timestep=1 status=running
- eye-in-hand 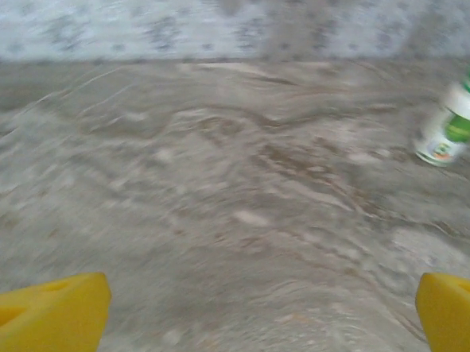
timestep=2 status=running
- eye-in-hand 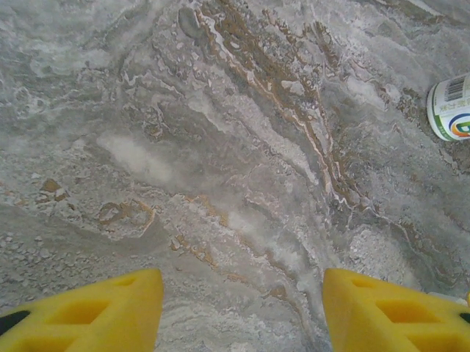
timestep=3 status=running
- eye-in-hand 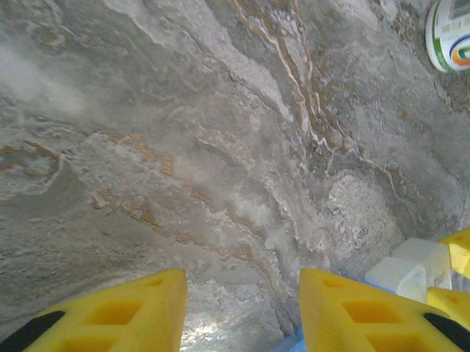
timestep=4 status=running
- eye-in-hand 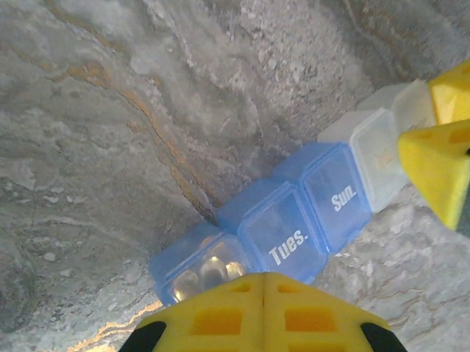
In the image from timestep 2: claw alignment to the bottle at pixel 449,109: 155 millimetres right; 25 millimetres up
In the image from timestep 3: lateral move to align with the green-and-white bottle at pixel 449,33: 129 millimetres right
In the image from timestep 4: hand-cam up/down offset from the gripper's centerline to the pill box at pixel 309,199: 14 millimetres up
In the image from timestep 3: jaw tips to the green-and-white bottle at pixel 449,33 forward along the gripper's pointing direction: 132 millimetres
